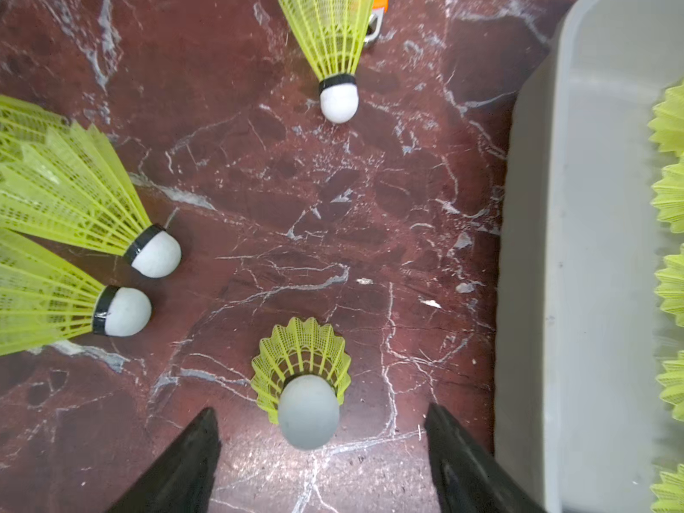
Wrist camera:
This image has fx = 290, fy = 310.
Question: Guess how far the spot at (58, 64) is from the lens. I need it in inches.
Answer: I'd estimate 7.0 in.

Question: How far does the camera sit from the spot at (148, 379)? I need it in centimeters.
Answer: 16.7 cm or so.

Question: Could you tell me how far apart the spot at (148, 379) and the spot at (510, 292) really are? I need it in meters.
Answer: I get 0.230 m.

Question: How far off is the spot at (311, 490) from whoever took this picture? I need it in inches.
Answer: It's 7.0 in away.

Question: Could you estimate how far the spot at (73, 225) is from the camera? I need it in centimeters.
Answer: The camera is 13.5 cm from the spot at (73, 225).

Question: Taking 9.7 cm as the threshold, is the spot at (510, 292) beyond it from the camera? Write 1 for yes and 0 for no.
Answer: 1

